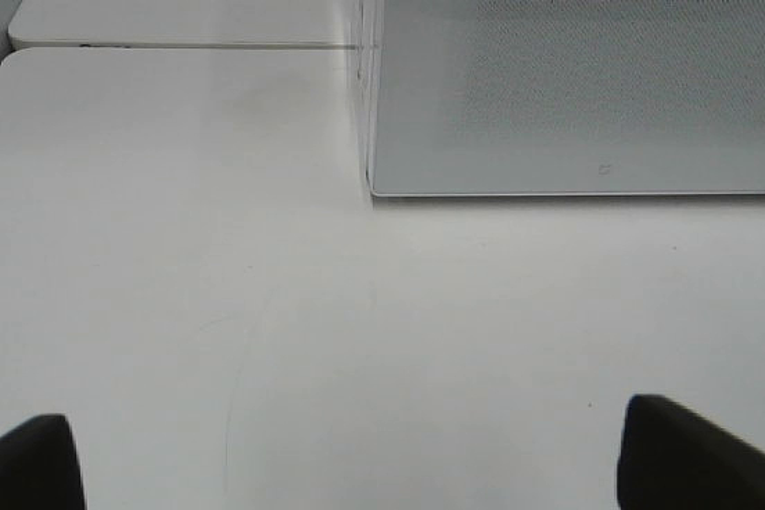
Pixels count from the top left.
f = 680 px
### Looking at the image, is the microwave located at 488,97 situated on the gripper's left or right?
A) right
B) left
A

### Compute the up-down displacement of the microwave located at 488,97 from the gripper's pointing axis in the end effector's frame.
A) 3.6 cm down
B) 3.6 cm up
B

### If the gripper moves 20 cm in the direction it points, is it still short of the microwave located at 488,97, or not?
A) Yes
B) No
A

